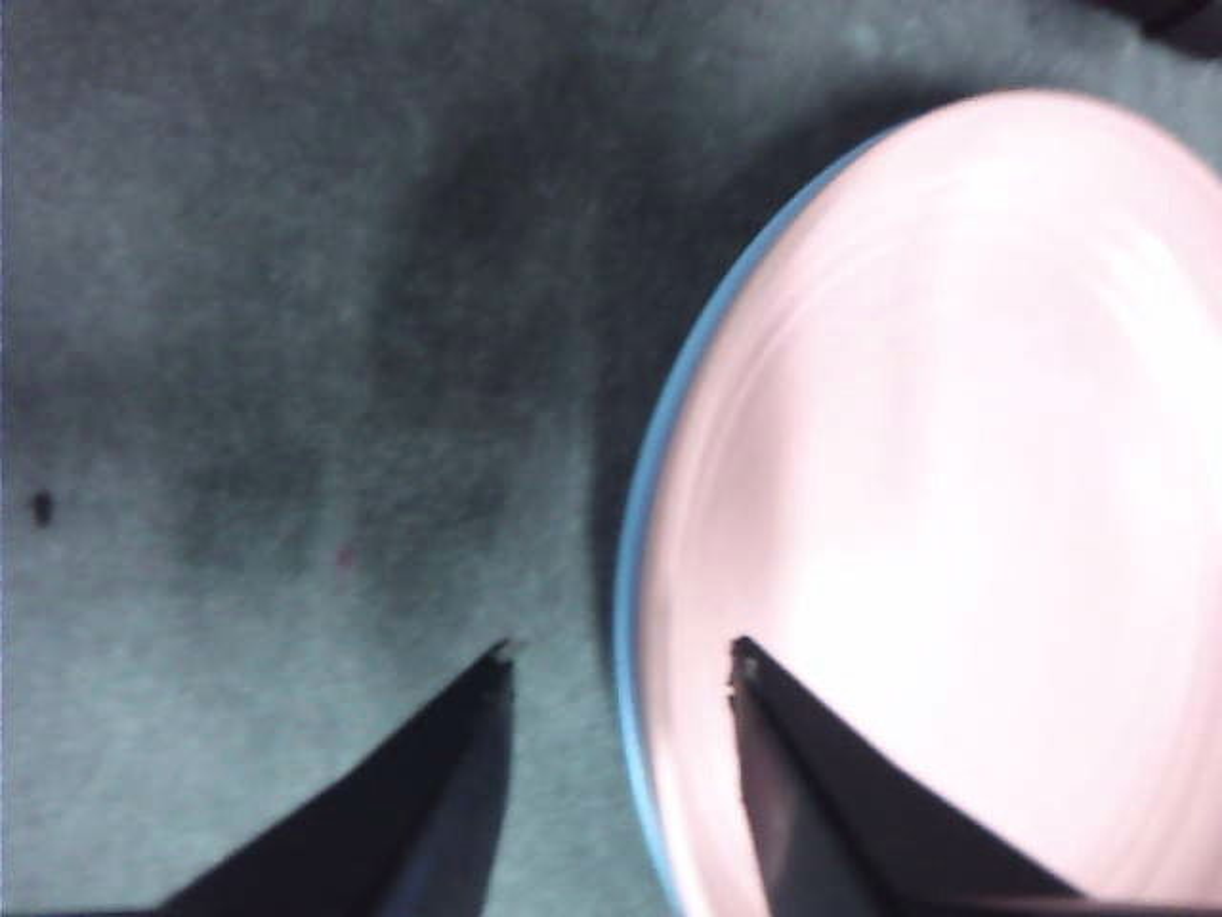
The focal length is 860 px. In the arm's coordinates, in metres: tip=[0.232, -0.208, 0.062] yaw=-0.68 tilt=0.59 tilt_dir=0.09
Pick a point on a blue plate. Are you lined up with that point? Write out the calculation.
Blue plate: pixel (634, 518)
Spot straight below the gripper: (538, 628)
Error right in the picture ≈ 0.008 m
Error up in the picture ≈ 0.021 m
Picture right, in the arm's axes = (cos(yaw), sin(yaw)) = (cos(-0.68), sin(-0.68)) = (0.778, -0.629)
Picture up, in the arm's axes = (-sin(yaw), cos(yaw)) = (0.629, 0.778)
Move = error right · picture right + error up · picture up = 0.008 · (0.778, -0.629) + 0.021 · (0.629, 0.778) = (0.019, 0.011) m
Goal = tip + move = (0.232, -0.208) + (0.019, 0.011) = (0.251, -0.197) m
Length of the move = √(0.019² + 0.011²) = 0.022 m
Lined up (within 0.02 m)? 0.022 ≥ 0.02, so no
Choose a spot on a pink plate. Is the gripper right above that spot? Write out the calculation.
Pink plate: pixel (955, 480)
Spot straight below the gripper: (538, 628)
Error right in the picture ≈ 0.091 m
Error up in the picture ≈ 0.027 m
Picture right, in the arm's axes = (cos(yaw), sin(yaw)) = (cos(-0.68), sin(-0.68)) = (0.778, -0.629)
Picture up, in the arm's axes = (-sin(yaw), cos(yaw)) = (0.629, 0.778)
Move = error right · picture right + error up · picture up = 0.091 · (0.778, -0.629) + 0.027 · (0.629, 0.778) = (0.088, -0.036) m
Goal = tip + move = (0.232, -0.208) + (0.088, -0.036) = (0.320, -0.244) m
Length of the move = √(0.088² + (-0.036)²) = 0.095 m
Lined up (within 0.02 m)? 0.095 ≥ 0.02, so no
